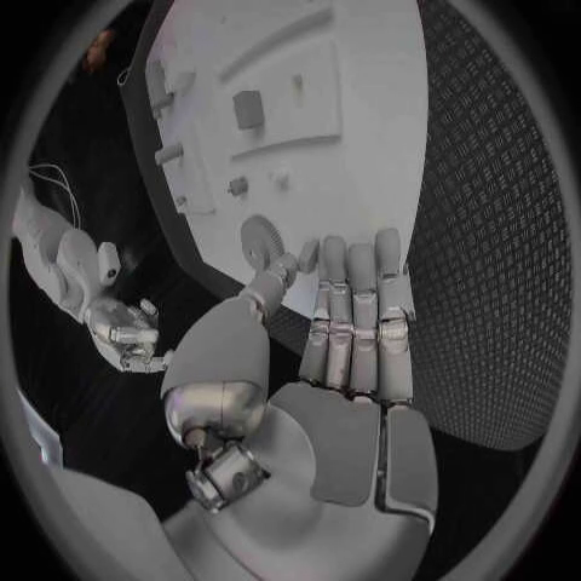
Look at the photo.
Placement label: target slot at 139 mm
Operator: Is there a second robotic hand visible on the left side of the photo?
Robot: Yes, another robotic hand and arm can be seen on the left.
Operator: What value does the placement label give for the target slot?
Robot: 139 mm
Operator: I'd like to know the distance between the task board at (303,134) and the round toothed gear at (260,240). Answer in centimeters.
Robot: 9.2
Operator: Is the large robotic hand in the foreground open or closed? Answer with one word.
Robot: Open
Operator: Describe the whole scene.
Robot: A fisheye view shows a large robotic hand with jointed grey fingers reaching toward a pale board that holds a toothed wheel, a block and several small pegs. Another robot arm with a metallic hand is on the left, and a dark textured surface is on the right. The picture is almost entirely in shades of grey.
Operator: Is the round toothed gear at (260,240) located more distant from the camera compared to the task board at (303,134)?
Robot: Yes.
